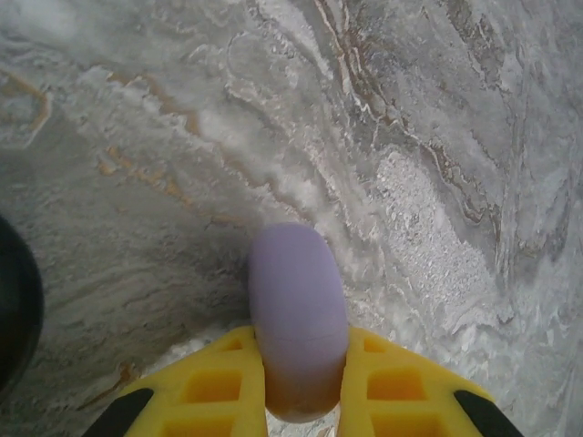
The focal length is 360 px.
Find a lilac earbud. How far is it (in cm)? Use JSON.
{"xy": [296, 296], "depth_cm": 7.4}
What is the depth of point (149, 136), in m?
0.092
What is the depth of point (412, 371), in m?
0.068
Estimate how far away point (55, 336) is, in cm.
7.8
